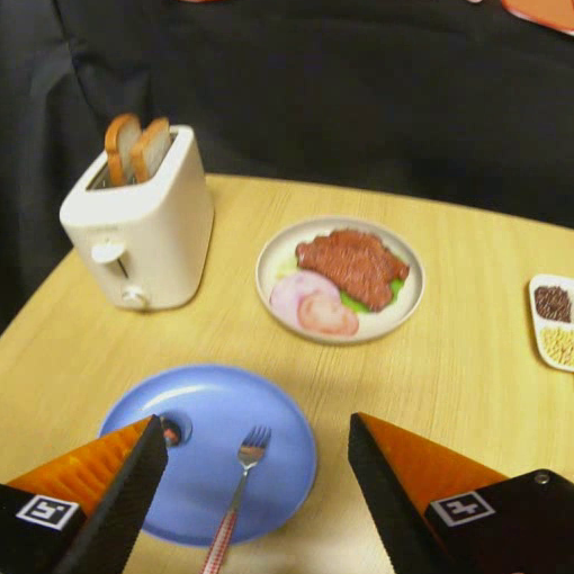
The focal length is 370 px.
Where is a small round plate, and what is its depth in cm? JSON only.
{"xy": [302, 298], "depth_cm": 41.6}
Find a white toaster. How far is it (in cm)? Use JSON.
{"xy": [137, 225], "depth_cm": 33.1}
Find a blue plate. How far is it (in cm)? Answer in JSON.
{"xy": [217, 400], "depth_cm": 33.6}
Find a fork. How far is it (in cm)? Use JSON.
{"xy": [257, 441], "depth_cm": 30.1}
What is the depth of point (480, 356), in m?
0.34
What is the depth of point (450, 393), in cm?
31.6
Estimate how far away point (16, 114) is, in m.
0.60
